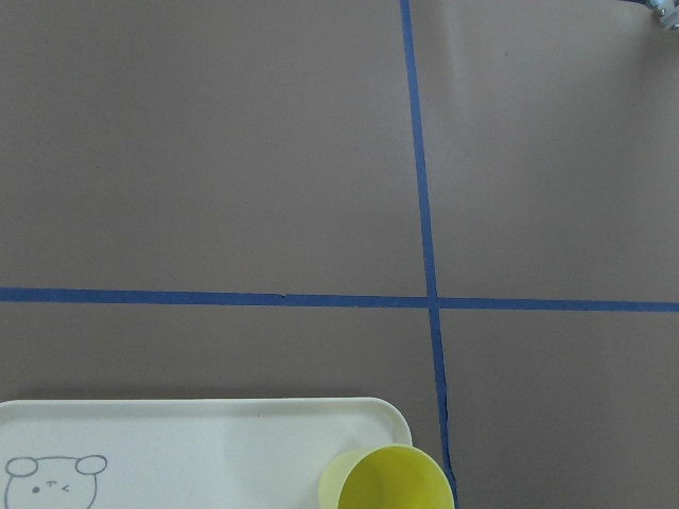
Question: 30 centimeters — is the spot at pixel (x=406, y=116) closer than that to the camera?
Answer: No

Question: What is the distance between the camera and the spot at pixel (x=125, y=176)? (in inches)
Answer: 15.3 inches from the camera.

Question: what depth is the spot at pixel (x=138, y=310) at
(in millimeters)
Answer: Approximately 364 millimeters.

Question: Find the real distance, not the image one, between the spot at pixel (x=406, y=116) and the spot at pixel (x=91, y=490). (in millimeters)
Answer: Estimated: 403 millimeters.

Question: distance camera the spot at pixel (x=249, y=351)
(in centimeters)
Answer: Around 37.8 centimeters.

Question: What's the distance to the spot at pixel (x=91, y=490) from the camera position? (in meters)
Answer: It's roughly 0.323 meters from the lens.

